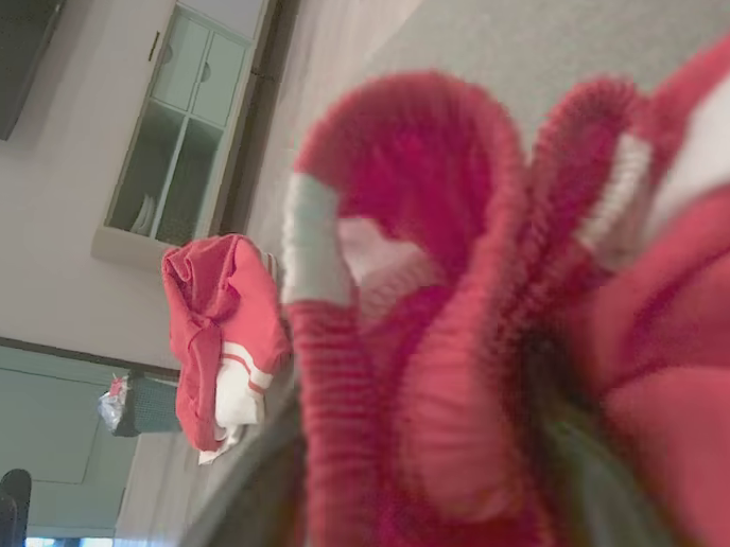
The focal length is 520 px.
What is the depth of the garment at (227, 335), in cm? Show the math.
Actual size ≈ 14.9 cm
Edges: (218, 238), (238, 433)
Size in pixels = √((238 − 218)² + (433 − 238)²) = 196 px
Depth = focal length × actual size / size in pixels = 520 × 14.9 / 196 = 39.5 cm
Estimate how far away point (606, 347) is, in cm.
9.2
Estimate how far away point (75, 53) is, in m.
2.166
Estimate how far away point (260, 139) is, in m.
2.398
